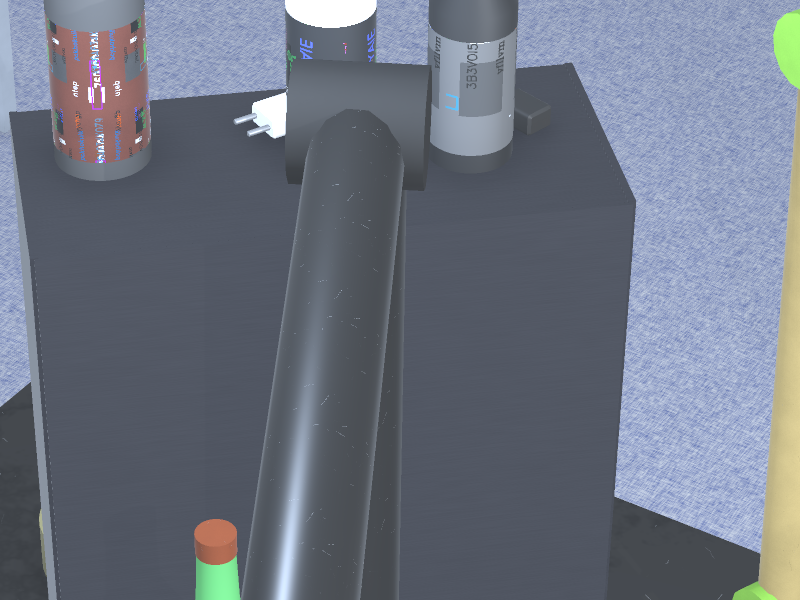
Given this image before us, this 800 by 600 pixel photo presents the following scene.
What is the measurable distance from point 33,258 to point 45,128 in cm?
16.7

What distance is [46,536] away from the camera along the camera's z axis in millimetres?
2189

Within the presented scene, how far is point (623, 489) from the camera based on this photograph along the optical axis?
12.559 feet

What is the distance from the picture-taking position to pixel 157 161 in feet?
6.540

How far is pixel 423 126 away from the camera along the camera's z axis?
173.4 cm

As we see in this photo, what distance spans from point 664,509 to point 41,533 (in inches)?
62.78

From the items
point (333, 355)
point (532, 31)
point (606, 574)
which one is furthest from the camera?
point (532, 31)

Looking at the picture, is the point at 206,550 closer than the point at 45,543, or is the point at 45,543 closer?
the point at 206,550

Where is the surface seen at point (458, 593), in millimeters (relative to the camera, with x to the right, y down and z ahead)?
(45, 226, 2140)

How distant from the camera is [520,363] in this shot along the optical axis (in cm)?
202.0

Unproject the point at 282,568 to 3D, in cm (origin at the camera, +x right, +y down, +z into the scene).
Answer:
(-6.0, 13.8, 142.9)

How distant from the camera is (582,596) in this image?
2166 mm

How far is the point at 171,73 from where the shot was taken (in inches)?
185.43

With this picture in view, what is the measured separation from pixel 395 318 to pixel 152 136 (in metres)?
0.286

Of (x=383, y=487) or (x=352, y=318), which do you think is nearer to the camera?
(x=352, y=318)

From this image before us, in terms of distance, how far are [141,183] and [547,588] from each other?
0.465 metres

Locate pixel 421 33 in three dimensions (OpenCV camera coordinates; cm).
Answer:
(3.7, -46.3, 482.9)

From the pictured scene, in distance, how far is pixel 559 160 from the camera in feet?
6.565

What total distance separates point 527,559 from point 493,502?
67mm

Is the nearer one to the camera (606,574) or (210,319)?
(210,319)

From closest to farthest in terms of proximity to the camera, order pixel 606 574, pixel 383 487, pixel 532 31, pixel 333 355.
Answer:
pixel 333 355, pixel 383 487, pixel 606 574, pixel 532 31

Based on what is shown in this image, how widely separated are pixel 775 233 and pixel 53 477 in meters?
2.497

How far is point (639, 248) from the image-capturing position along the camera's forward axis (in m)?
4.303
